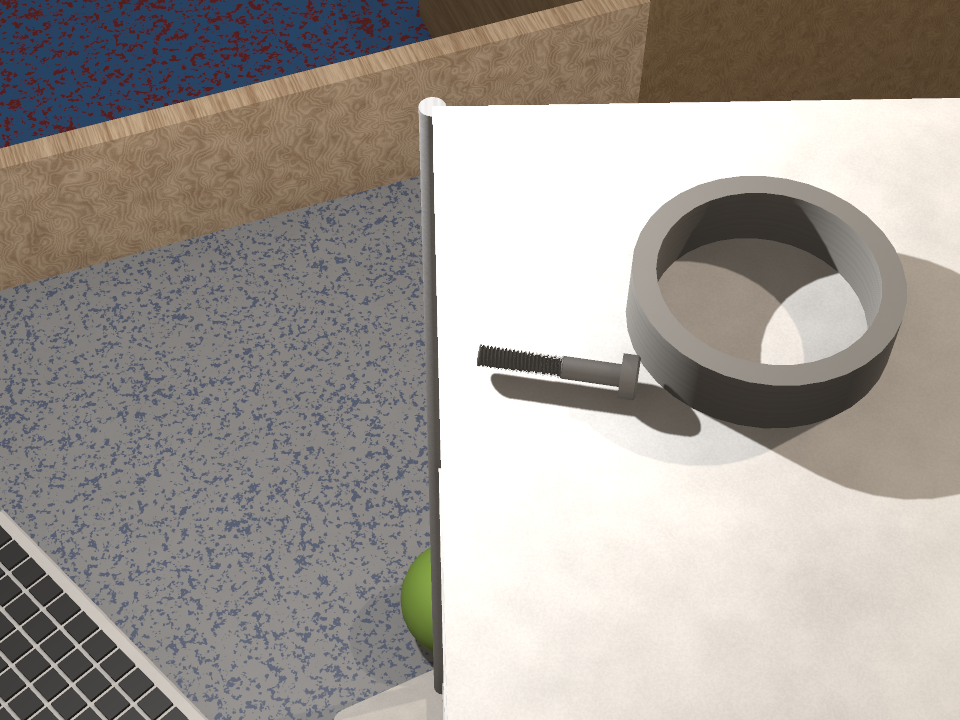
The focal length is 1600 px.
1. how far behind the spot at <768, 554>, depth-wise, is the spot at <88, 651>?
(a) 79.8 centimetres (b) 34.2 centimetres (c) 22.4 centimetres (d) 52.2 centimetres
(d)
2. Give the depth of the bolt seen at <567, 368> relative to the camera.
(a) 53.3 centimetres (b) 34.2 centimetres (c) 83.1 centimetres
(a)
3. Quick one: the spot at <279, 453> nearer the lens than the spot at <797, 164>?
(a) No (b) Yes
(a)
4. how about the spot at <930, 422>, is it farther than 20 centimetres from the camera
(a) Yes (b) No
(a)
